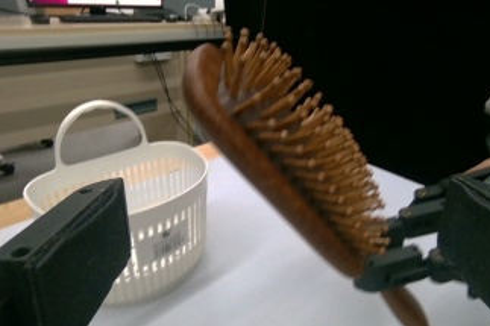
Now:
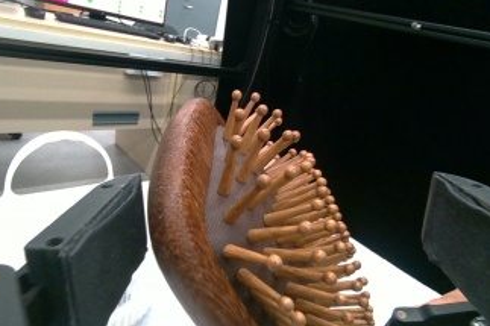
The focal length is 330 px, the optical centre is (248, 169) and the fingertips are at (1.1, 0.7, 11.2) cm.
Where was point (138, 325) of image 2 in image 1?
[197, 266]
